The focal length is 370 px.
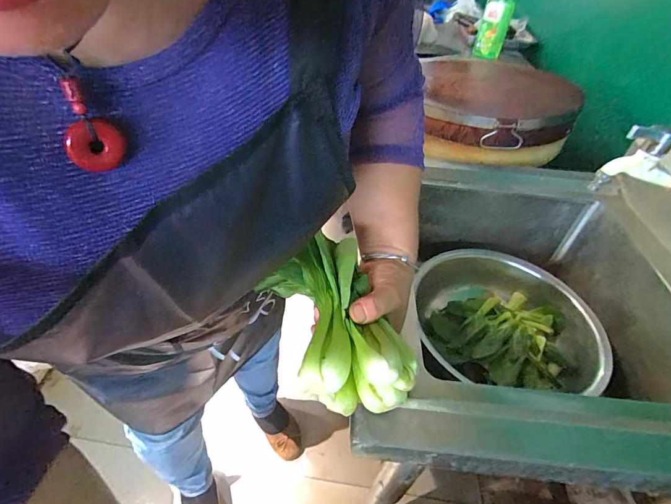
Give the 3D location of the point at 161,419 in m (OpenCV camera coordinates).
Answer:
(-0.284, 0.271, 0.591)

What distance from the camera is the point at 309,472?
41.19 inches

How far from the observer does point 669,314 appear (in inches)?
23.42

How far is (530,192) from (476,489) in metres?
0.83

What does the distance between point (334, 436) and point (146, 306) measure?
1.03 m

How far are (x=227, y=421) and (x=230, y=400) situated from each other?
0.06 meters

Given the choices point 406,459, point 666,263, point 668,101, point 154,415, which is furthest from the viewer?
point 668,101

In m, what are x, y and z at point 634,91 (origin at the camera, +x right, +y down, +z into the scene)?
(0.767, -0.414, 0.981)

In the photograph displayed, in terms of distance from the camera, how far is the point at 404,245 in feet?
1.36

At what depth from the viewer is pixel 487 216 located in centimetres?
81.6

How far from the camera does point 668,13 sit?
3.097 ft

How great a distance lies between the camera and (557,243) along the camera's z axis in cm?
81.3

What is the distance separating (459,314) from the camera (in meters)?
0.77

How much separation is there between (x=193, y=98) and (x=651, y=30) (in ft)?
4.21

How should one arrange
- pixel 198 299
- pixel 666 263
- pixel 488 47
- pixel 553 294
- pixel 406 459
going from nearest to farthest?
pixel 198 299
pixel 406 459
pixel 666 263
pixel 553 294
pixel 488 47

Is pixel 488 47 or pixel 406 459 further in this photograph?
pixel 488 47

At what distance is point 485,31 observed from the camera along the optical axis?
4.236 ft

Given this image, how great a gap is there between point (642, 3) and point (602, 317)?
2.985 feet

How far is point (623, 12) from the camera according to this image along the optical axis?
108.1 centimetres

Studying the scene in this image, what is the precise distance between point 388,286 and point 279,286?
4.40 inches

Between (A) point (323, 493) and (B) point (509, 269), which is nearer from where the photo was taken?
(B) point (509, 269)

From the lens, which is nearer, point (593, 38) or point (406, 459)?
point (406, 459)

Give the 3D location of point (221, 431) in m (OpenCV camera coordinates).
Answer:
(-0.343, 0.537, 1.097)
